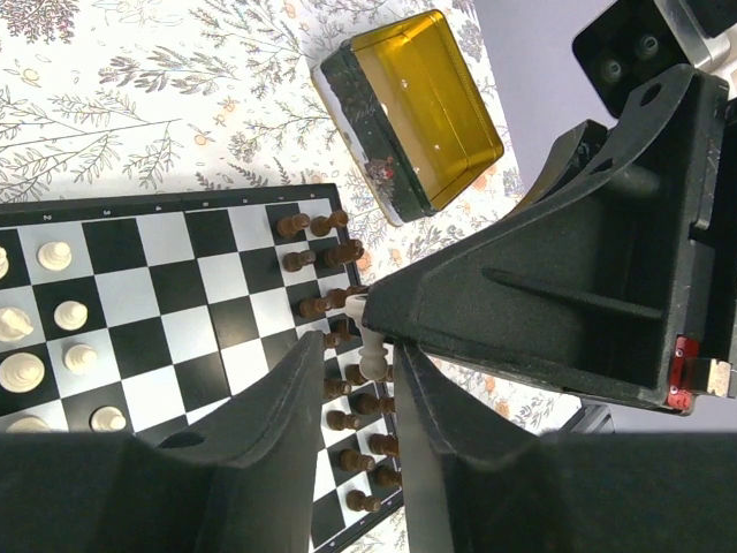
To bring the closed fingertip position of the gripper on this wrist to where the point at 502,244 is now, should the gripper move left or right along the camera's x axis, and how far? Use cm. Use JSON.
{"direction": "right", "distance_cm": 3.9}

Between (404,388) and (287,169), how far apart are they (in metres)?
0.34

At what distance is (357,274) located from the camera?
0.43 m

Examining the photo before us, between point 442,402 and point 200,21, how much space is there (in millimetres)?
392

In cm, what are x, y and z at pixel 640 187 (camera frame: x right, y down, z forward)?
(7.8, -2.5, 14.0)

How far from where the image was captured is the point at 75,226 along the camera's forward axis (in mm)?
283

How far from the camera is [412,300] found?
5.11 inches

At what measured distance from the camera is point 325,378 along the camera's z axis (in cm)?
38.5

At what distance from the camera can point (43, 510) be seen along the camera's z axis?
1.19 inches

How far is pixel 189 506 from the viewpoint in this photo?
4.0 centimetres

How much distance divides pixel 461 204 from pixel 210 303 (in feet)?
1.12

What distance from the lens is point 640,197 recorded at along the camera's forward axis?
0.465 feet

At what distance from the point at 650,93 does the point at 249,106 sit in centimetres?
31.6

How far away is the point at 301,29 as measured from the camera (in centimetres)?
45.3

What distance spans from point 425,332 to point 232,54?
352 mm

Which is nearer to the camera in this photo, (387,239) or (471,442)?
(471,442)

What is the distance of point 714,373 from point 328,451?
0.30m

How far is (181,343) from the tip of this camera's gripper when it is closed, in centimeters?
20.2

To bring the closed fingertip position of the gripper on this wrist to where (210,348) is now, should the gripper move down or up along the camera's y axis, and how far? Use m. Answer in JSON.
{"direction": "down", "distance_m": 0.027}

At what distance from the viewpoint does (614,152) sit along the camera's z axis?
5.73 inches

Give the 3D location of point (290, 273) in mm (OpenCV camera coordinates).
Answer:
(-59, -2, 379)

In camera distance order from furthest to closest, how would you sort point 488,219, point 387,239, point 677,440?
point 488,219 > point 387,239 > point 677,440

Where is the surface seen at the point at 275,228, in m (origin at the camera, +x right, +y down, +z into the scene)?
(-0.070, -0.036, 0.377)

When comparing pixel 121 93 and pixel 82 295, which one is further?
pixel 121 93

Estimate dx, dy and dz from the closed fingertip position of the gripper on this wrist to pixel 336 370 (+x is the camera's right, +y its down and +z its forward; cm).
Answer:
(-2.3, 5.4, 24.3)

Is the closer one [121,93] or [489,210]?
[121,93]

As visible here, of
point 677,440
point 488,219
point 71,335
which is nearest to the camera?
point 677,440
